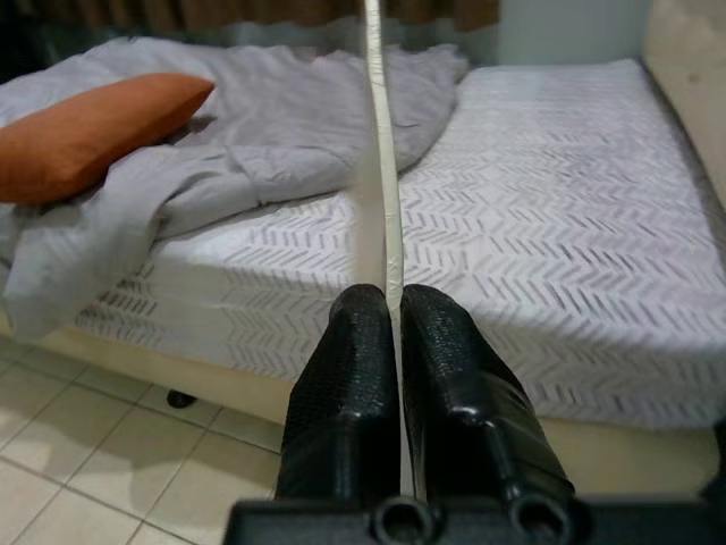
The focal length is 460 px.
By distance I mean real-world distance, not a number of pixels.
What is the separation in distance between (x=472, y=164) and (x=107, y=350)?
722 millimetres

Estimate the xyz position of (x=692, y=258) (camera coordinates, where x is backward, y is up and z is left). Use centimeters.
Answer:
(-51.3, 1.3, -36.9)

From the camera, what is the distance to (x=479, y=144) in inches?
31.51

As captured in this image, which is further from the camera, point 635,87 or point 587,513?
point 635,87

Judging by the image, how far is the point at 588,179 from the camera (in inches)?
26.22

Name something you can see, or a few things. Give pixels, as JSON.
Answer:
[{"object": "book", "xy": [376, 170]}]

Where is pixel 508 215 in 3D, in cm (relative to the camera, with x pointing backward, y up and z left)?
(-60.9, 7.3, -19.2)

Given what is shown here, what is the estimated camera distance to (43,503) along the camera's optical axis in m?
0.811

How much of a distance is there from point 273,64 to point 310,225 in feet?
2.643

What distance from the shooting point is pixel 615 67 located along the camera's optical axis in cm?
107.0

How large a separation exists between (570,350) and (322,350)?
18.71 inches

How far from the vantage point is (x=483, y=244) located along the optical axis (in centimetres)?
56.3

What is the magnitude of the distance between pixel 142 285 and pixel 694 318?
2.274 ft

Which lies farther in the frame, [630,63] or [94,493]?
[630,63]

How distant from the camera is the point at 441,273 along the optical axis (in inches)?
21.12

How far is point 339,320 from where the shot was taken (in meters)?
0.079

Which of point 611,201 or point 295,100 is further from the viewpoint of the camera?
point 295,100

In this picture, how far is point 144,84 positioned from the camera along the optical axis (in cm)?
84.3
